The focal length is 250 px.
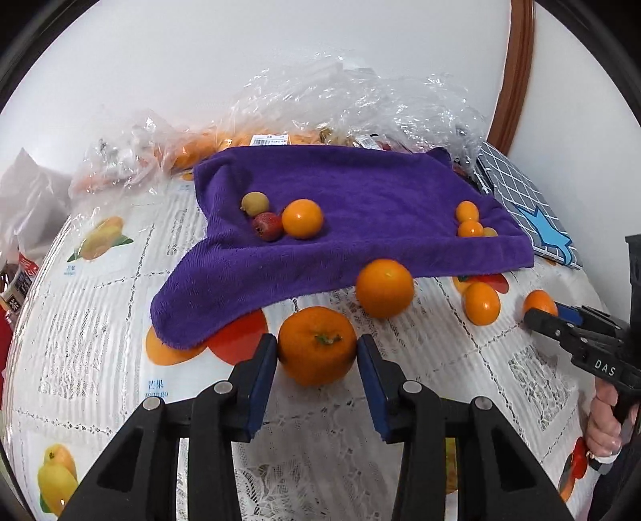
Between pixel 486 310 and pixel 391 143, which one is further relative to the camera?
pixel 391 143

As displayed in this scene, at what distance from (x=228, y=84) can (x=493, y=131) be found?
2.300 feet

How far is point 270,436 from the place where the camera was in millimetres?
106

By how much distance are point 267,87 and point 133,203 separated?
0.902 ft

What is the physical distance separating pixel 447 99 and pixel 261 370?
442mm

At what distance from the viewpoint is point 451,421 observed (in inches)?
2.39

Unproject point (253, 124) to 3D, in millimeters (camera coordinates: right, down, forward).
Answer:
(-99, -239, 323)

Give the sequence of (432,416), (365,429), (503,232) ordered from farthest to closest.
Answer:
(503,232) > (365,429) > (432,416)

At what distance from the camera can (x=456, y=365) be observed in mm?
143

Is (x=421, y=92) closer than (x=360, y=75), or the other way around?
(x=421, y=92)

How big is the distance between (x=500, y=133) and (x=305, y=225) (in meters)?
0.714

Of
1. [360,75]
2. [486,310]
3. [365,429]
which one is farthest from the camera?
[360,75]

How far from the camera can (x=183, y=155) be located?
10.95 inches

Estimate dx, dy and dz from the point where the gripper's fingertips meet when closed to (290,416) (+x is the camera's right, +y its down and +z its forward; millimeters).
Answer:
(-13, 38, -16)

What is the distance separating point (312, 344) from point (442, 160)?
0.391 meters

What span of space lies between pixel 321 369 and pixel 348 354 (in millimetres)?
14

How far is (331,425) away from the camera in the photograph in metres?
0.113

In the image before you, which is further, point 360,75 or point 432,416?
point 360,75

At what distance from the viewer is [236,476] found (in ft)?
0.286

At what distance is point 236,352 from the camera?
0.444 ft

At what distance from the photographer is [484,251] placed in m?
0.193

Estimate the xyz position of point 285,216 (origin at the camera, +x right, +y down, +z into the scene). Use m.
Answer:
(-0.025, -0.049, 0.192)

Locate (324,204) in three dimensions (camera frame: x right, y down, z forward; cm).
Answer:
(0.9, -7.6, 24.9)

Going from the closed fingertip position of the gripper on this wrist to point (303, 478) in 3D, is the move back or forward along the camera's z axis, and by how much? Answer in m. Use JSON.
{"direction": "back", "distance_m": 0.039}

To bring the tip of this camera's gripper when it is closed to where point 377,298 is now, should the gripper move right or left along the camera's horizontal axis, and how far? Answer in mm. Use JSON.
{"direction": "right", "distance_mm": 38}

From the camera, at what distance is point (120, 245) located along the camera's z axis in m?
0.183

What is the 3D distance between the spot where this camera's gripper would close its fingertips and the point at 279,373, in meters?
0.028
